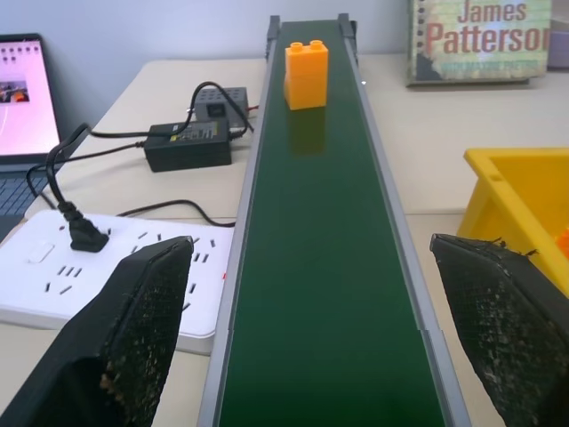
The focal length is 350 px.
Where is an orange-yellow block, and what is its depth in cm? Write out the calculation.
Location: (307, 61)
Edge pixels: (306, 45), (306, 108)
Size in pixels = 108 − 45 = 63 px
Actual size ≈ 4.9 cm
Depth = focal length × actual size ÷ size in pixels = 350 × 4.9 ÷ 63 = 27.2 cm
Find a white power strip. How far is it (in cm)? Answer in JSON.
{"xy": [48, 279], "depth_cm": 23.5}
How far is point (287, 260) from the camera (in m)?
0.18
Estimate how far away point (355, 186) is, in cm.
22.1
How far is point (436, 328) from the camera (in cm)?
14.7
